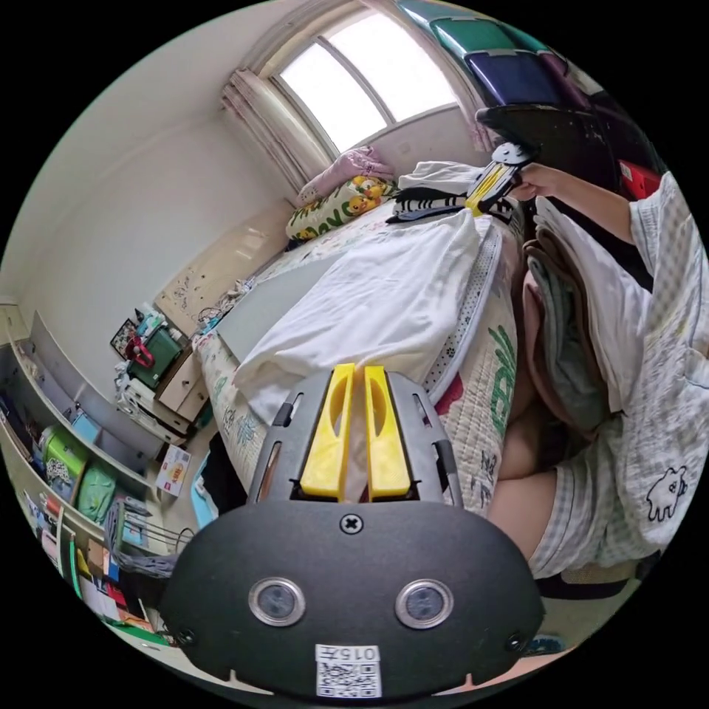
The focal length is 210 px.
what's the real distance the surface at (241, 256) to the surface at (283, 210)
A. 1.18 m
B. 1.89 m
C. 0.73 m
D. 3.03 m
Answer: A
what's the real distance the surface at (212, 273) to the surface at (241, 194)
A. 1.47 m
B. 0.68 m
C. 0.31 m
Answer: A
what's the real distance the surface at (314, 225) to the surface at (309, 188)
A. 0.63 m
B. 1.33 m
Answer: A
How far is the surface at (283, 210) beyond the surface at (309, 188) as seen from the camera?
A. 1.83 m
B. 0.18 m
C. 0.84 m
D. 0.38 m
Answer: C
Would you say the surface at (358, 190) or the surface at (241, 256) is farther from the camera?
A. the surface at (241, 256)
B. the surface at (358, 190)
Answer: A
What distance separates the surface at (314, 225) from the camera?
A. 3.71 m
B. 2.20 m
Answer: B
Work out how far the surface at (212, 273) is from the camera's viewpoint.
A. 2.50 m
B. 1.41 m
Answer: A
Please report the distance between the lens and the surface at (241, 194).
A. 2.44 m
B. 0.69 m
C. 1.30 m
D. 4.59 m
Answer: A
